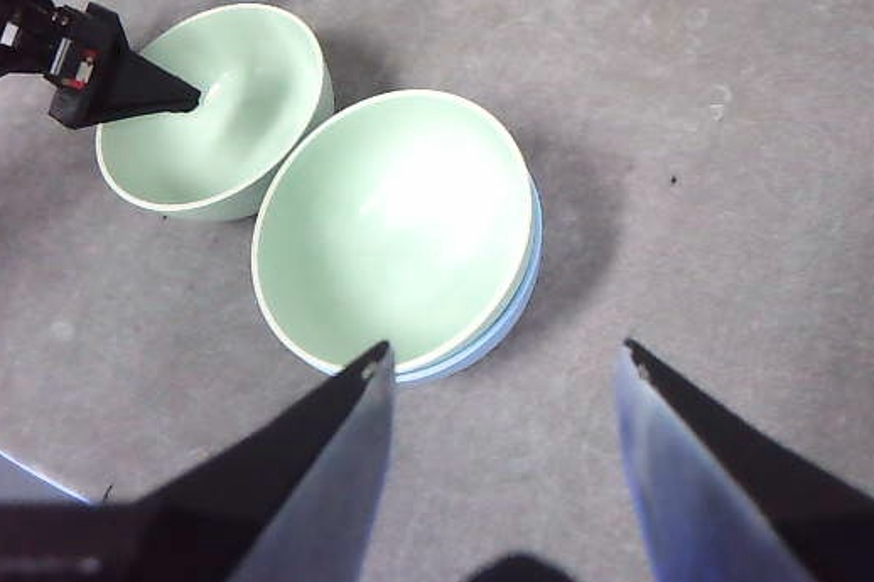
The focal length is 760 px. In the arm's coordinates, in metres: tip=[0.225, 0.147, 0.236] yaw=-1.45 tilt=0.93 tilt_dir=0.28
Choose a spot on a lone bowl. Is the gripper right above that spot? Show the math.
Lone bowl: pixel (208, 132)
Spot straight below the gripper: (611, 544)
Offset right in the picture ≈ -0.225 m
Offset up in the picture ≈ 0.233 m
Picture right, in the arm's axes = (cos(yaw), sin(yaw)) = (cos(-1.45), sin(-1.45)) = (0.121, -0.993)
Picture up, in the arm's axes = (-sin(yaw), cos(yaw)) = (0.993, 0.121)
Move = offset right × picture right + offset up × picture up = -0.225 × (0.121, -0.993) + 0.233 × (0.993, 0.121) = (0.204, 0.252) m
Target = tip + move = (0.225, 0.147) + (0.204, 0.252) = (0.429, 0.399) m
Length of the move = √(0.204² + 0.252²) = 0.324 m
Lined up (within 0.02 m)? 0.324 ≥ 0.02, so no
